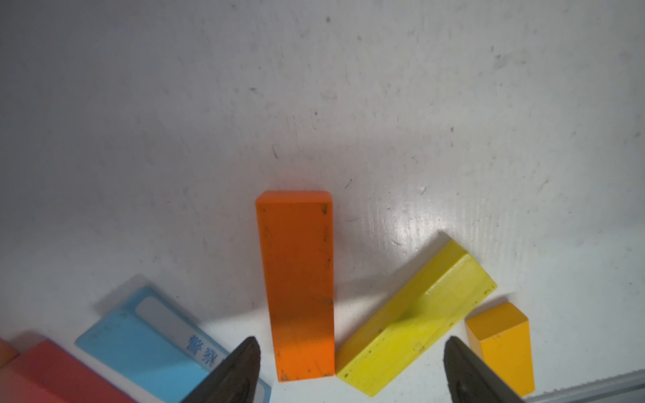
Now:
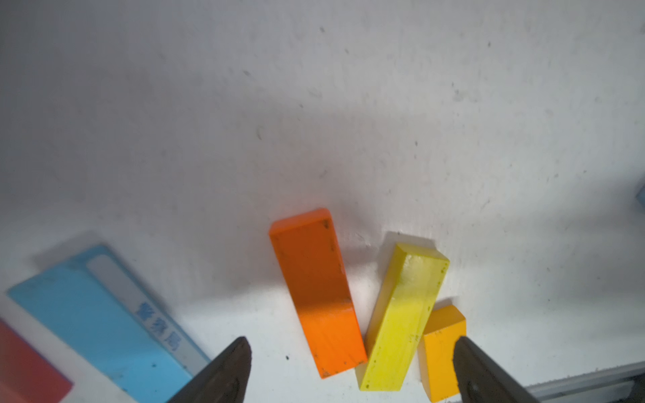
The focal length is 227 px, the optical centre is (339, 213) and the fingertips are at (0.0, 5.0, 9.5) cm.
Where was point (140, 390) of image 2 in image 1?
out of view
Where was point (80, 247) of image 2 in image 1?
[129, 291]
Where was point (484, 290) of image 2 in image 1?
[547, 283]
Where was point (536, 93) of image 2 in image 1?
[606, 34]
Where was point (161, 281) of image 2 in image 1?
[204, 313]
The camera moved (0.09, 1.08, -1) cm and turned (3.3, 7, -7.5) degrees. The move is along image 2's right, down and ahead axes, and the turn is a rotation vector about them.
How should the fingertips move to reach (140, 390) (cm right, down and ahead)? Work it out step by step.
Match in image 1: out of view, so can't triangulate
Depth ≈ 11.2 cm
Right of the camera ≈ -9.9 cm
Down from the camera ≈ 8.2 cm
From the fingertips = (right, down, depth) − fingertips = (-9.9, 8.2, 11.2) − (0.0, 5.0, 9.5) = (-9.9, 3.2, 1.7) cm
Between the fingers? no
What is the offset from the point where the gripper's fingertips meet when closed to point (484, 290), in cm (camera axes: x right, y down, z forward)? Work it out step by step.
Match in image 1: (547, 283)
Lens distortion: small
With the camera's turn undone = (547, 283) rotated by (-3.3, -7, 7.5) degrees = (494, 313)
Parallax in y = 313 − 290 = 23 px
Pixels from centre = 313 − 213 = 100 px
Depth = (focal length × move down − pixels from centre × move ahead) ÷ parallax = (227 × 1.08 − 100 × (-1)) ÷ 23 = (245.16 − (-100)) ÷ 23 = 345.16 ÷ 23 = 15.0 cm
Right of the camera ≈ 9.6 cm
Down from the camera ≈ 4.8 cm
From the fingertips = (right, down, depth) − fingertips = (9.6, 4.8, 15.0) − (0.0, 5.0, 9.5) = (9.6, -0.2, 5.5) cm
Between the fingers? no
